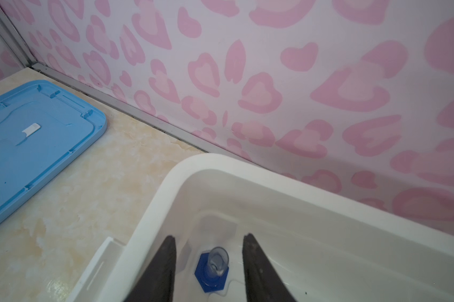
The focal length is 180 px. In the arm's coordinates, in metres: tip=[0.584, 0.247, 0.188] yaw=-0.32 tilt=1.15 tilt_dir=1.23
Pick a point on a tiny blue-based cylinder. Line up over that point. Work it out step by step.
Tiny blue-based cylinder: at (214, 269)
Going straight down, the gripper lands at: (201, 274)
Gap right in the image ≈ 0.016 m
Gap up in the image ≈ 0.004 m
Image right, in the arm's axes = (cos(yaw), sin(yaw)) = (cos(-0.32), sin(-0.32)) = (0.949, -0.315)
Image up, in the arm's axes = (-sin(yaw), cos(yaw)) = (0.315, 0.949)
Move = gap right × image right + gap up × image up = 0.016 × (0.949, -0.315) + 0.004 × (0.315, 0.949) = (0.016, -0.001) m
New position = tip + move = (0.584, 0.247) + (0.016, -0.001) = (0.600, 0.246) m
Length of the move = √(0.016² + (-0.001)²) = 0.016 m
Already lined up (within 0.02 m)? 0.016 < 0.02, so yes
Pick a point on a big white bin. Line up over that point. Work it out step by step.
Big white bin: at (163, 192)
Going straight down, the gripper lands at: (201, 274)
Gap right in the image ≈ -0.027 m
Gap up in the image ≈ 0.029 m
Image right, in the arm's axes = (cos(yaw), sin(yaw)) = (cos(-0.32), sin(-0.32)) = (0.949, -0.315)
Image up, in the arm's axes = (-sin(yaw), cos(yaw)) = (0.315, 0.949)
Move = gap right × image right + gap up × image up = -0.027 × (0.949, -0.315) + 0.029 × (0.315, 0.949) = (-0.016, 0.036) m
New position = tip + move = (0.584, 0.247) + (-0.016, 0.036) = (0.568, 0.283) m
Length of the move = √((-0.016)² + 0.036²) = 0.039 m
Already lined up (within 0.02 m)? 0.039 ≥ 0.02, so no
